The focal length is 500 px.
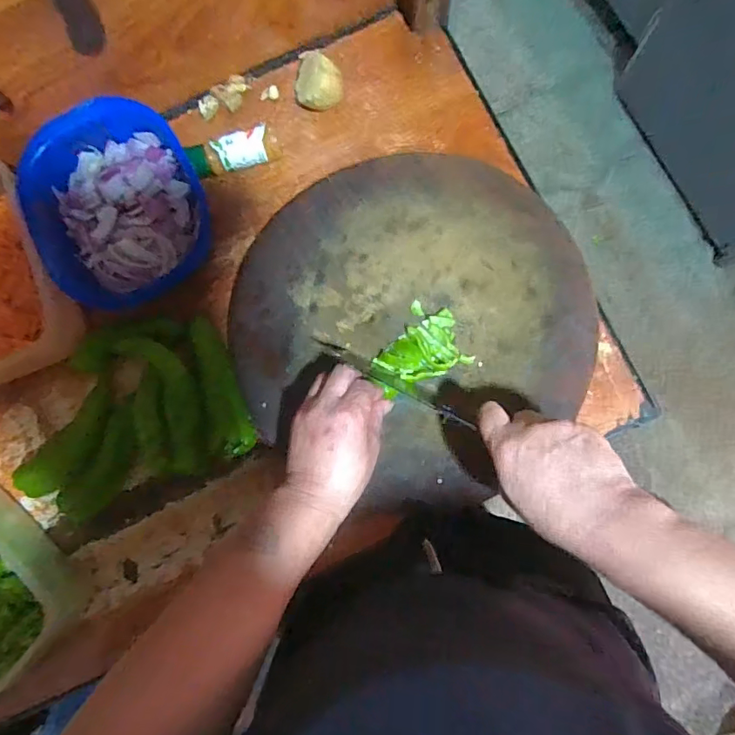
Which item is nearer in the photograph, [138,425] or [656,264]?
[138,425]

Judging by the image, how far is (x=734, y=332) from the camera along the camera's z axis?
129.4 centimetres

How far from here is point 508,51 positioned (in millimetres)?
1382

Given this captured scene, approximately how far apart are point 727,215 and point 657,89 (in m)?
0.39

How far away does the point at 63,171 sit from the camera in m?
0.54

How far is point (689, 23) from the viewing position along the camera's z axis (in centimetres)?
121.6

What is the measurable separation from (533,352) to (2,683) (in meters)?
0.60

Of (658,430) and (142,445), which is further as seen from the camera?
(658,430)

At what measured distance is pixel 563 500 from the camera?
34.2cm

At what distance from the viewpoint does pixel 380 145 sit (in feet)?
1.88

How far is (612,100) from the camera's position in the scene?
1372mm

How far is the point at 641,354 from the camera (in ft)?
4.45

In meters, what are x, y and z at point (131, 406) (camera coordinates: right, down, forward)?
(-0.251, 0.041, 0.529)

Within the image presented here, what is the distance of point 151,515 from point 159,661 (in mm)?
251

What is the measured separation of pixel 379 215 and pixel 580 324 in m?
0.23

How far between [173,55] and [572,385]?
522 mm

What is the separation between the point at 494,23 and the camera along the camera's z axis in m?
1.37

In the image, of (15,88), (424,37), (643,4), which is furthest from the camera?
(643,4)

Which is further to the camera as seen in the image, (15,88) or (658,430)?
(658,430)

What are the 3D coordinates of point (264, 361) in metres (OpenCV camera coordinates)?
(-0.105, -0.006, 0.510)

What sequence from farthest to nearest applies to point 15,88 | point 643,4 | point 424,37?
point 643,4 → point 424,37 → point 15,88

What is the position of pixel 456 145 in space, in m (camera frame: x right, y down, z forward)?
(0.102, -0.253, 0.569)

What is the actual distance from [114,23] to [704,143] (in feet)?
4.76
